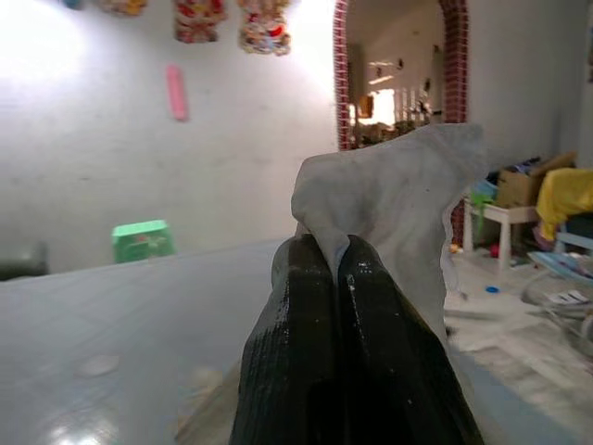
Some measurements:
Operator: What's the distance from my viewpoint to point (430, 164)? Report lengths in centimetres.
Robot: Roughly 12.3 centimetres.
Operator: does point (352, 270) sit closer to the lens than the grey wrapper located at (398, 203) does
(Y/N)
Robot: Y.
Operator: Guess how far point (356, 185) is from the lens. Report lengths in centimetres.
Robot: Roughly 11.5 centimetres.
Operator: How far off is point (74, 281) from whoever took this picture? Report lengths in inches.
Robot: Roughly 32.5 inches.
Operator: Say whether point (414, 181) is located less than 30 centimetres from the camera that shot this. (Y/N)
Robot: Y.
